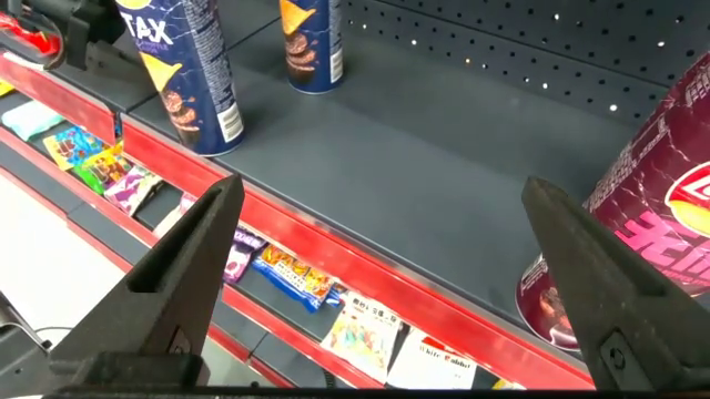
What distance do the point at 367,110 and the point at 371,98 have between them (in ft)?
0.075

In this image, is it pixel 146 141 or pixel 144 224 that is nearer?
pixel 146 141

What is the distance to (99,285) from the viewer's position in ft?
3.910

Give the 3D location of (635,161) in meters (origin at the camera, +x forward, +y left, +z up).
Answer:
(0.168, -0.130, 0.018)

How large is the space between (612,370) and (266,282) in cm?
68.7

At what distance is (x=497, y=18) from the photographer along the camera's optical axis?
1.350 ft

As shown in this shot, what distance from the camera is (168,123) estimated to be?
38.8cm

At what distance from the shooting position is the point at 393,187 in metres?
0.336

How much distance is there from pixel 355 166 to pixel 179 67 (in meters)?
0.169

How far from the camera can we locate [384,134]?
1.256 ft

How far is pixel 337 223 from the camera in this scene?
308 millimetres

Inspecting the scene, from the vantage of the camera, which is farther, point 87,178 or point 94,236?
point 94,236

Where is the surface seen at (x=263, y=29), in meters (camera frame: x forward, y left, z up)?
(0.518, 0.127, 0.244)

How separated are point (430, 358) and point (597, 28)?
514 millimetres

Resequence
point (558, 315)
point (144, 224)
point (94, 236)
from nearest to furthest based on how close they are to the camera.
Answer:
point (558, 315) → point (144, 224) → point (94, 236)

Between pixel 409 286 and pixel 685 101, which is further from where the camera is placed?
pixel 409 286

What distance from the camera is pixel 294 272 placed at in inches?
27.49

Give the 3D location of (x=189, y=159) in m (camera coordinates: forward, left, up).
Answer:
(0.358, 0.161, 0.041)

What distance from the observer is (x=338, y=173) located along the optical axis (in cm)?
34.6

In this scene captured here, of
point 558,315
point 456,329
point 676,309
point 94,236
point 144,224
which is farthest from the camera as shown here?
point 94,236

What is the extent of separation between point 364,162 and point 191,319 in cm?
28.4

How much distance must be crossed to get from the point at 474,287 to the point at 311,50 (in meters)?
0.282

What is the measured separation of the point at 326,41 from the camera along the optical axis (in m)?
0.378
